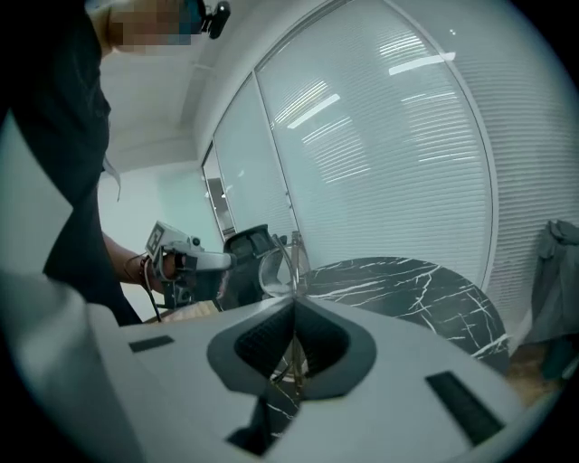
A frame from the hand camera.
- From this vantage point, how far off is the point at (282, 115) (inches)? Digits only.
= 30.5
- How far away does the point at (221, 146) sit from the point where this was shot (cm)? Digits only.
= 148.4
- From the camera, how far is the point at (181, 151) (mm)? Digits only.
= 2065
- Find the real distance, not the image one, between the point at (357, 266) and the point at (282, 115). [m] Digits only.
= 1.050
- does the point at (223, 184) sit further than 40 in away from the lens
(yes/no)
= yes
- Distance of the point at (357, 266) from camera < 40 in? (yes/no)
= yes
